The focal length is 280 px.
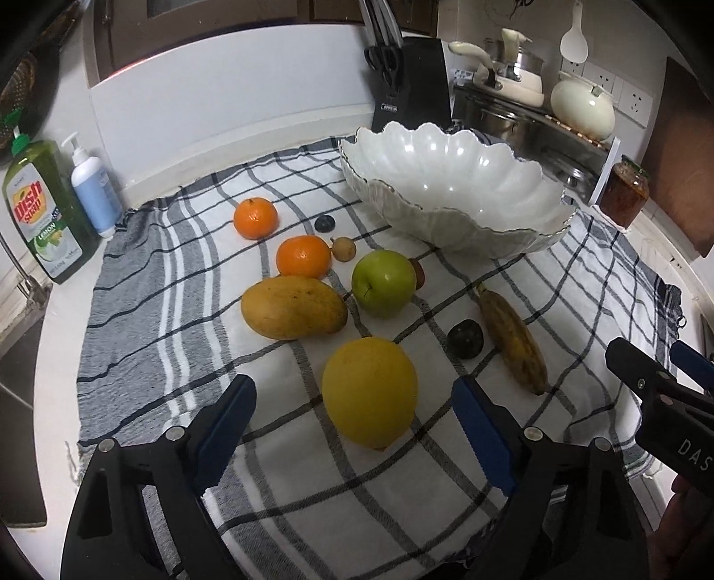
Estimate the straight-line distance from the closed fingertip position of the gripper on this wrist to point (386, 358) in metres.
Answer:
0.023

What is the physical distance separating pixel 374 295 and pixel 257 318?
0.271ft

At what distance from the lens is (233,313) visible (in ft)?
0.699

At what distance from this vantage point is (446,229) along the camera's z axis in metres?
0.203

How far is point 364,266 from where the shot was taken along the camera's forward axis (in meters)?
0.195

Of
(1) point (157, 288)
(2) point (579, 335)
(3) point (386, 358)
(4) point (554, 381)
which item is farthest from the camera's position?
(1) point (157, 288)

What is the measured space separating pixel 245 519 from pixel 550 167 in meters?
0.782

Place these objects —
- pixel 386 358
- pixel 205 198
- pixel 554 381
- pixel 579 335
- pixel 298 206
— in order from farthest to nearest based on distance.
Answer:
1. pixel 205 198
2. pixel 298 206
3. pixel 579 335
4. pixel 554 381
5. pixel 386 358

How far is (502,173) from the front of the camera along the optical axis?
33.5cm

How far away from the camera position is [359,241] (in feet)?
0.890

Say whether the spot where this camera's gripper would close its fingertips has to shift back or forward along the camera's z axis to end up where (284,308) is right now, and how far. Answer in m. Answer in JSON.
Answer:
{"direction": "forward", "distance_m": 0.049}

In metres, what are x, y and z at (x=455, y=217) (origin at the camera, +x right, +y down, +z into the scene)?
(0.074, -0.063, 0.184)

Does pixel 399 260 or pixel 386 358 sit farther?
pixel 399 260

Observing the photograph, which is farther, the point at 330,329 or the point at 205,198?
the point at 205,198

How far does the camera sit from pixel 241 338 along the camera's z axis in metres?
0.198

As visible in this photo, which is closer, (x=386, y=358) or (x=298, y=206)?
(x=386, y=358)

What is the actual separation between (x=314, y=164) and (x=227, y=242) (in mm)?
206

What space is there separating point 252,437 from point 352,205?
264mm

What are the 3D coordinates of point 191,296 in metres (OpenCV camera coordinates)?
(-0.153, -0.006, 0.226)

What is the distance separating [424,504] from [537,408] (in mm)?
111

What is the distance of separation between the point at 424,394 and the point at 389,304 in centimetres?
6.8

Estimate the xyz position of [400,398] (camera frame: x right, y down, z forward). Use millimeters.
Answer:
(24, 49, 134)

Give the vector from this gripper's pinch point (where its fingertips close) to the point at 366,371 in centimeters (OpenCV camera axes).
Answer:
(0.6, 0.0, 0.8)

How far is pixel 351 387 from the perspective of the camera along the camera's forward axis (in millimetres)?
136

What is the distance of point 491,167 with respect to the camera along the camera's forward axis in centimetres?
34.4

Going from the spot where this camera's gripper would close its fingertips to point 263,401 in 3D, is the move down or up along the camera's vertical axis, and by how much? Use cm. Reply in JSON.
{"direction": "down", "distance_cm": 3.2}

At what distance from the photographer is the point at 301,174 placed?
36.8 cm
